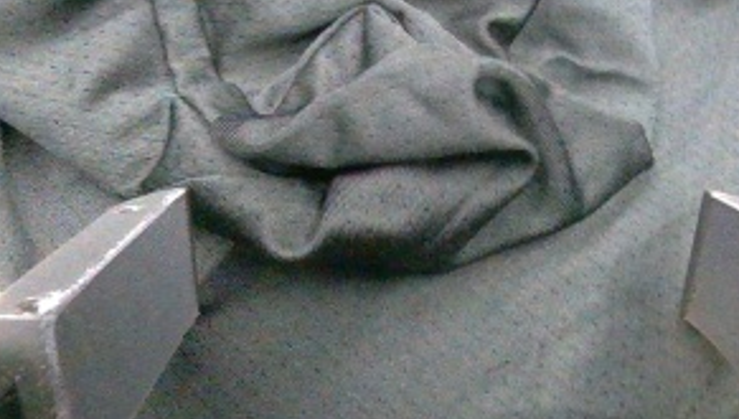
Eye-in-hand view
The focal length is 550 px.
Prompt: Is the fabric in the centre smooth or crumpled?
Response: Crumpled.

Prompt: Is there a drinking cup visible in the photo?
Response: No, there is not.

Prompt: depth from camera for the surface at (176, 369)
Measure in centimetres.
Response: ~9.5 cm

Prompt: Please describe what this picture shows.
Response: The picture shows a crumpled dark grey-green fabric lying on a similarly coloured cloth surface, with a metallic gripper jaw visible on each side.

